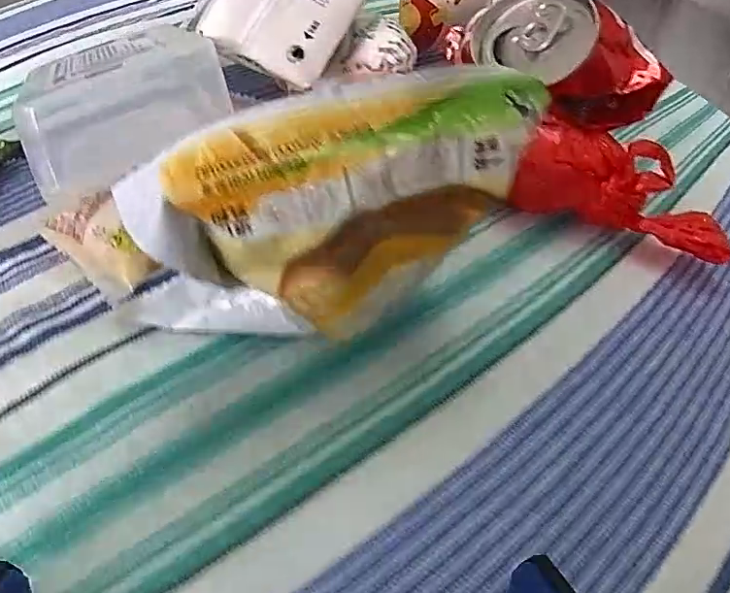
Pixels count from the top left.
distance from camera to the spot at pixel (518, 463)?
13.2 cm from the camera.
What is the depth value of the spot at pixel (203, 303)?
Maybe 14.3 cm.
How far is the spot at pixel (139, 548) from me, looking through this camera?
10.4 cm from the camera.
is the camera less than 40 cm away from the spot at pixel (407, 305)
Yes.
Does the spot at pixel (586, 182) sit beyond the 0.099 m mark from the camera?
Yes.
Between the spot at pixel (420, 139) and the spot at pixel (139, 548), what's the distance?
It's about 9.3 cm.
